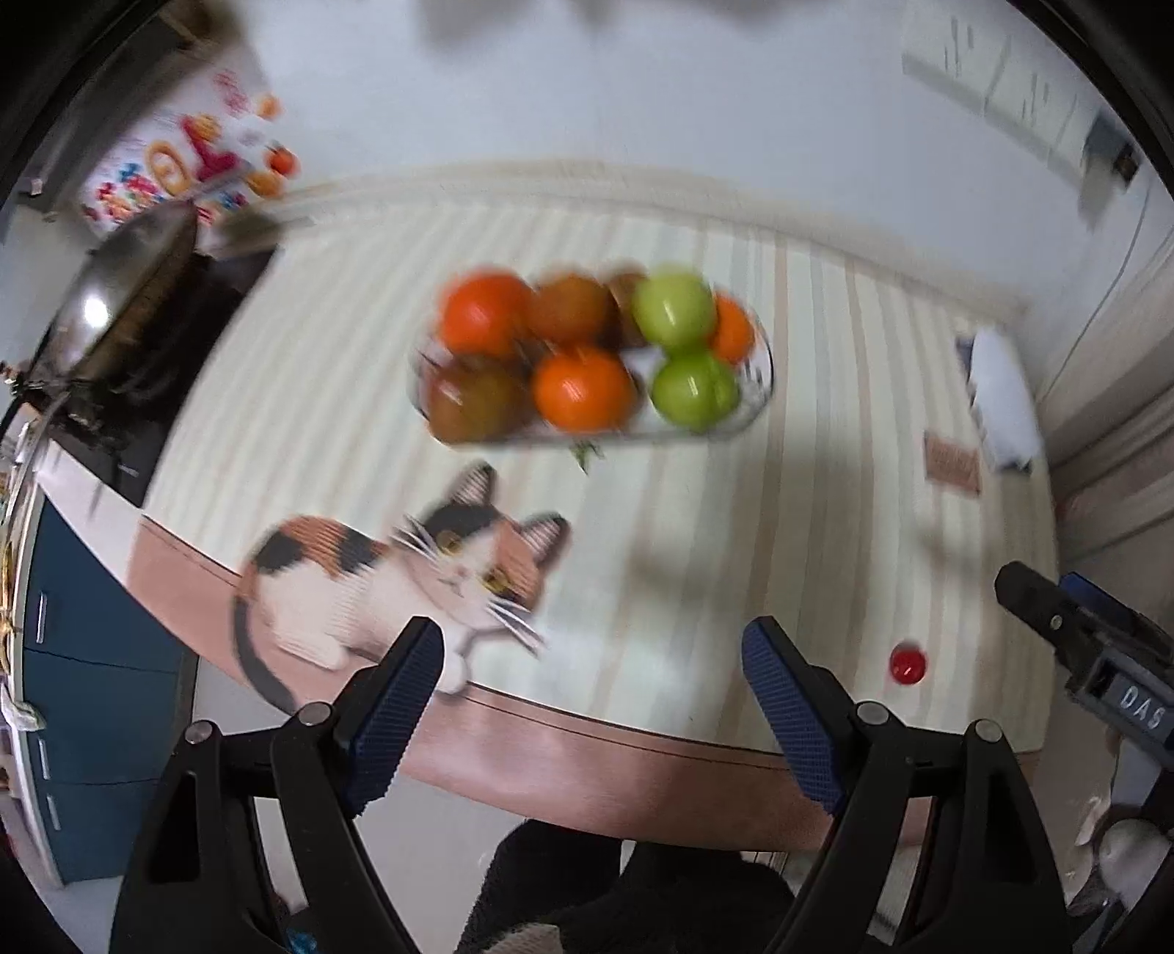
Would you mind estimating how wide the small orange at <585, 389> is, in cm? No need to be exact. About 6 cm across.
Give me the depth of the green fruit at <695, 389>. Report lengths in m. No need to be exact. Somewhere near 0.27 m.
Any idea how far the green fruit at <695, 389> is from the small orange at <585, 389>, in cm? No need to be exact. About 7 cm, straight-line.
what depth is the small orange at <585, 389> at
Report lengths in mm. The camera is 272 mm from the small orange at <585, 389>.
